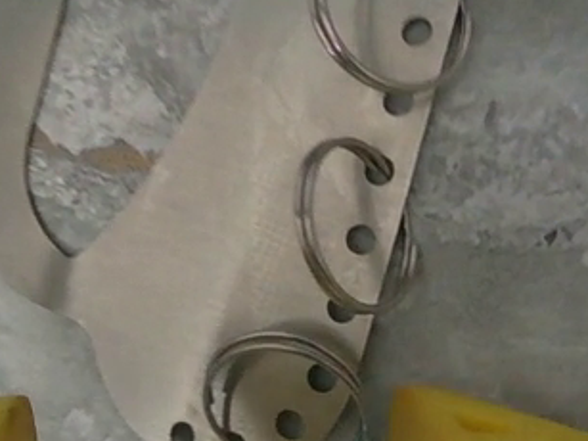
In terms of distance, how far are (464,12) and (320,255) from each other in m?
0.040

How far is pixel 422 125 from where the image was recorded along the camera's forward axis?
0.107 metres

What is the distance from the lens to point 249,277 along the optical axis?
115 mm

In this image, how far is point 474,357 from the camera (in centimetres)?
10.7

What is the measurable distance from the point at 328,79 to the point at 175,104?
0.99 inches

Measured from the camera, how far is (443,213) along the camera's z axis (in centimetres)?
10.7

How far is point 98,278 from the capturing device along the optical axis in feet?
0.403

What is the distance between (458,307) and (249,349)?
0.098ft

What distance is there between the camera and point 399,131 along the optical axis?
0.355ft

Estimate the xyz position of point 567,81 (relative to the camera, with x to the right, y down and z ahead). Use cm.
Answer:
(3.6, -1.9, 10.2)

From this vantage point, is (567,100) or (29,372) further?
(29,372)

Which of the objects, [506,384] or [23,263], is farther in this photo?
[23,263]

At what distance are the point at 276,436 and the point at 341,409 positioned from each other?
11 millimetres

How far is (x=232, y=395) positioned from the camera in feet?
0.381

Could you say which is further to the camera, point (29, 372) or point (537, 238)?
point (29, 372)

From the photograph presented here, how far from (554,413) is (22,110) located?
0.095 m

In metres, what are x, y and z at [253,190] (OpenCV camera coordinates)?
(-0.006, -0.005, 0.115)

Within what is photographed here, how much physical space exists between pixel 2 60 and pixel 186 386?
65 mm

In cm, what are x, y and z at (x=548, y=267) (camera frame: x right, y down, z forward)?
(3.3, 0.6, 10.4)

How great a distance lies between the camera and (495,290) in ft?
0.347

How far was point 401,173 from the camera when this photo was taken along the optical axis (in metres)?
0.108
